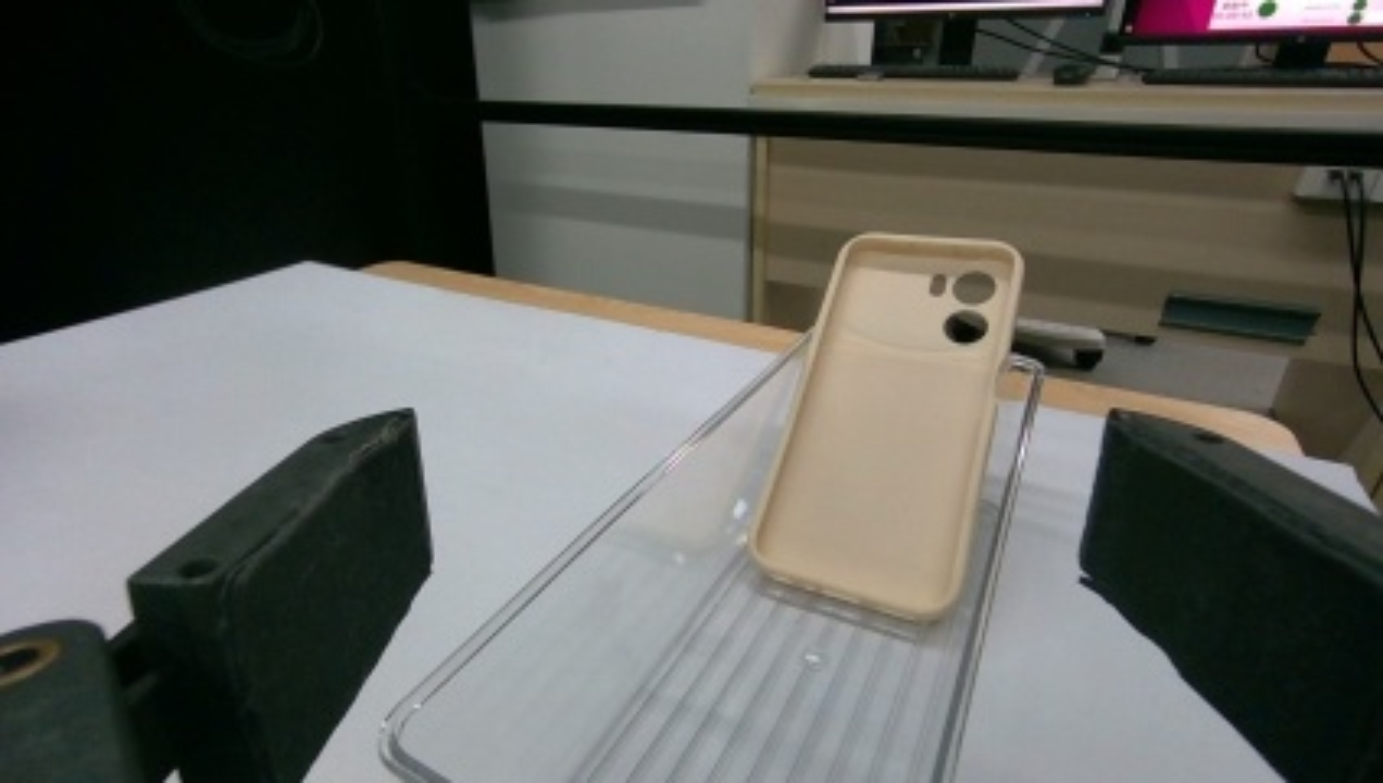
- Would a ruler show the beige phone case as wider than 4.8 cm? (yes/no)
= Yes.
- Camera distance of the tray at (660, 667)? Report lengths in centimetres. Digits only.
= 23.6
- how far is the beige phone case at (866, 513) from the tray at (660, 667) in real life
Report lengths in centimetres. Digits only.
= 9.7
